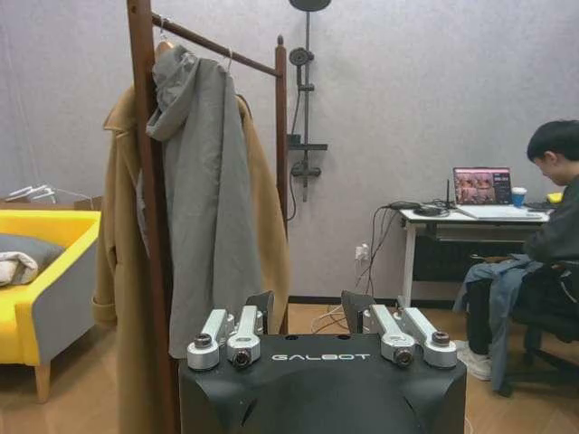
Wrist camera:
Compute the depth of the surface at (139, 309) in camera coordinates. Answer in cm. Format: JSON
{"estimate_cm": 99}
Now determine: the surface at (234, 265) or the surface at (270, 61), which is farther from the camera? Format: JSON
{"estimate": "surface at (270, 61)"}
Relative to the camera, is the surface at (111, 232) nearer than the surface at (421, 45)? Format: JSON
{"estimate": true}
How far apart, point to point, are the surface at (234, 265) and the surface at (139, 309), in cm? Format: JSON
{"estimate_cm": 42}
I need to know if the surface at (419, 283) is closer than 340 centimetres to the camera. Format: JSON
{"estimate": true}
